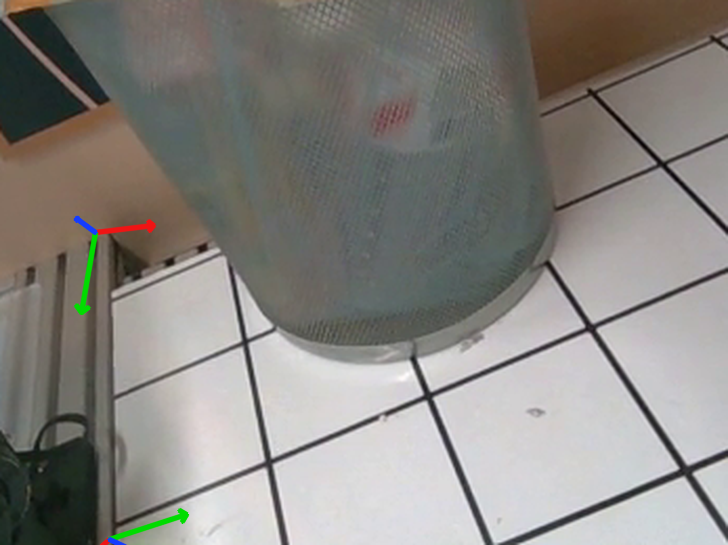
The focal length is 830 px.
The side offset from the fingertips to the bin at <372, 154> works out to 1.8 cm to the right.
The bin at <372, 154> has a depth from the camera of 39.6 cm.
